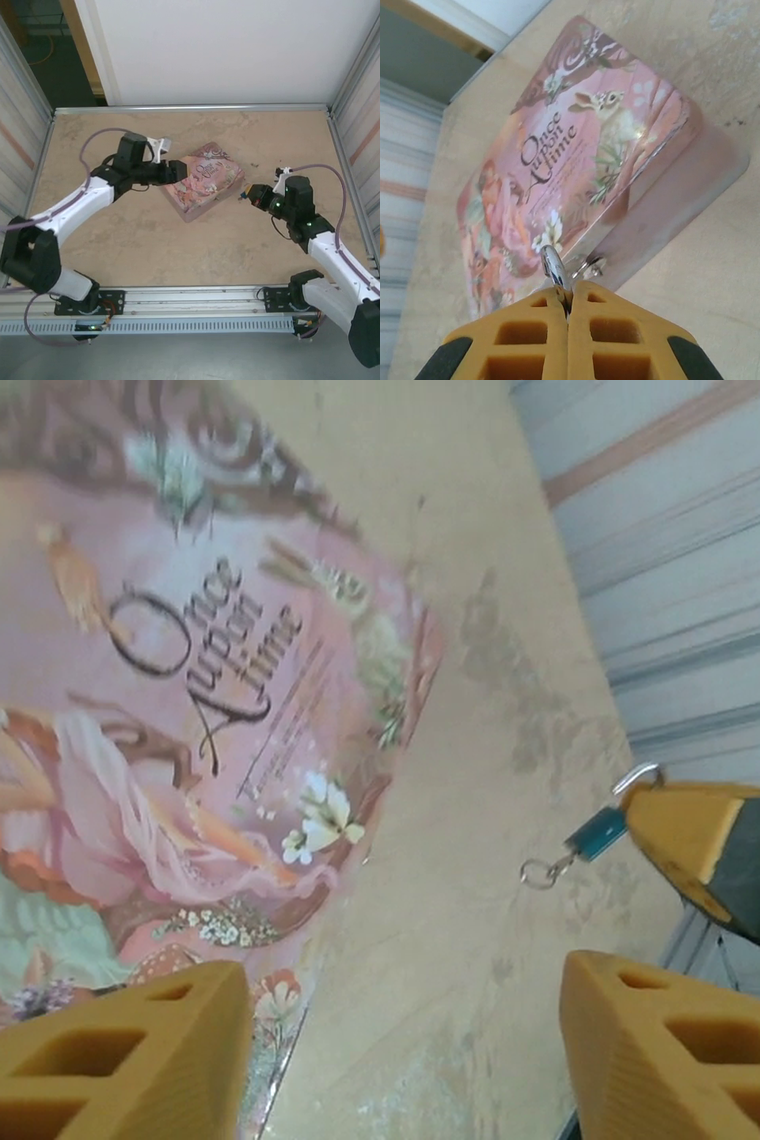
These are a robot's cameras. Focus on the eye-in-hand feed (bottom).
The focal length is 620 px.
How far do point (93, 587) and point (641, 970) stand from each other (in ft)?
0.581

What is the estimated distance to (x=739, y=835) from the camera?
0.768 ft

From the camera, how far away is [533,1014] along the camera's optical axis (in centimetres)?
43.3

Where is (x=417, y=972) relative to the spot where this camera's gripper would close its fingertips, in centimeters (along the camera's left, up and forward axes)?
(-1.9, -9.1, 26.8)

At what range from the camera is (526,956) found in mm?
439

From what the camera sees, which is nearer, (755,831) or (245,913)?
(245,913)

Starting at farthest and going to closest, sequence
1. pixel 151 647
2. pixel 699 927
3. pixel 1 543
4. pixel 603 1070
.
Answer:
pixel 699 927, pixel 151 647, pixel 1 543, pixel 603 1070

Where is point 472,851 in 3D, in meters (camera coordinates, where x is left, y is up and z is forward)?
(-0.063, -0.062, 0.422)

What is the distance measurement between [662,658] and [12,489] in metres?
0.635

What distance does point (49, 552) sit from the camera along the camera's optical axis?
0.582ft

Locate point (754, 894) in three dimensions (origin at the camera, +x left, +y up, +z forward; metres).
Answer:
(-0.149, -0.053, 0.240)

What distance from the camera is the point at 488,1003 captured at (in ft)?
1.316

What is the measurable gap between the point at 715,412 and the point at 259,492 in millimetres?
536

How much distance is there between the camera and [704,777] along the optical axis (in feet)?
2.191

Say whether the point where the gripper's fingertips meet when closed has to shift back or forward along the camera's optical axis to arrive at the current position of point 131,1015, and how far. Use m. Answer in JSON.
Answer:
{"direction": "back", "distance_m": 0.021}

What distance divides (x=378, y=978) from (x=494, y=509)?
0.411 meters

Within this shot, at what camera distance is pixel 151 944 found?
0.175 m

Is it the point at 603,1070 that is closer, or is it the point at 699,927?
the point at 603,1070

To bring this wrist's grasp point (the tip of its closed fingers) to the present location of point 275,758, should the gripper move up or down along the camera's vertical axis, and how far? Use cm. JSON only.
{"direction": "up", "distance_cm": 3.4}

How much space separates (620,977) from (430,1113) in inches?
12.53

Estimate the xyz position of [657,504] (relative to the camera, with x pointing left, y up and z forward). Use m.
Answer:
(-0.283, 0.260, 0.616)

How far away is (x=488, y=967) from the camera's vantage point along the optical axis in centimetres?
40.8

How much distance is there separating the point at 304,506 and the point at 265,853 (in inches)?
5.60

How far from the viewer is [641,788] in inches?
10.09

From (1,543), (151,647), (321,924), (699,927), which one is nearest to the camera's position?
(1,543)

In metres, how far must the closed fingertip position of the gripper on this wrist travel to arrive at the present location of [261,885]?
0.118
